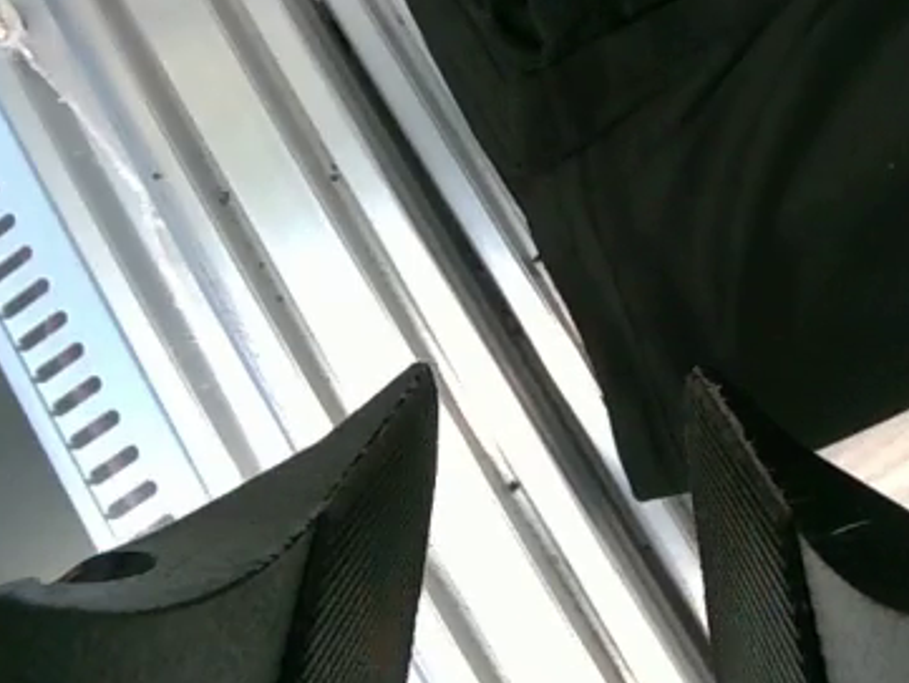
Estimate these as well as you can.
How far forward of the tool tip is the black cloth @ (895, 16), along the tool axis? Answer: I'd say 10.5 centimeters.
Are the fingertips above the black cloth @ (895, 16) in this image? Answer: No.
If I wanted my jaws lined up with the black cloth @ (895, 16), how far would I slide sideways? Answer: Looks like 7.9 centimeters to the right.
